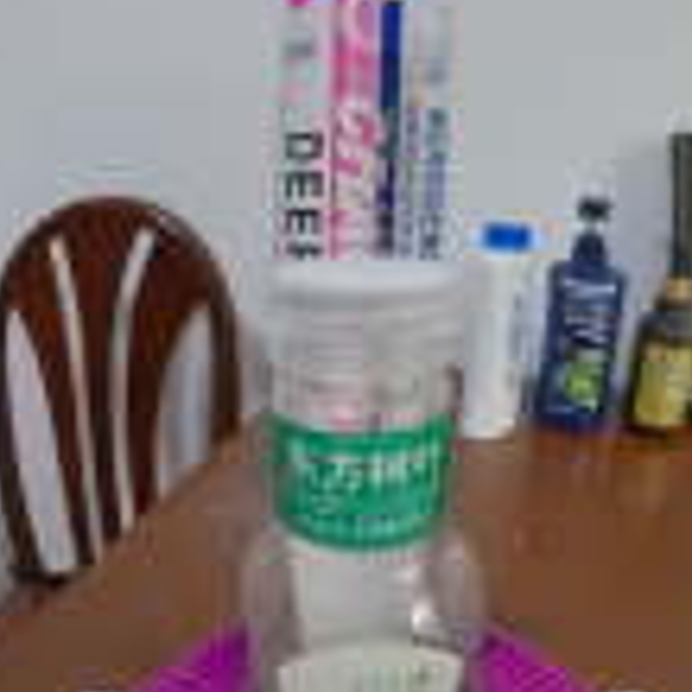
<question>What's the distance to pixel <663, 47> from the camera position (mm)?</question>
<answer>544 mm</answer>
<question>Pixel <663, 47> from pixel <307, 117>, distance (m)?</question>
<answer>0.54 m</answer>
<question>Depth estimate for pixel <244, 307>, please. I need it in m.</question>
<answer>0.76 m</answer>
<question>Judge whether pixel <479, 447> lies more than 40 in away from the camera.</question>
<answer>No</answer>
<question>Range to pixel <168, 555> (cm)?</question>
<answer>33 cm</answer>
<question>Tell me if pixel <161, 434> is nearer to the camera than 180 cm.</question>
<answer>Yes</answer>
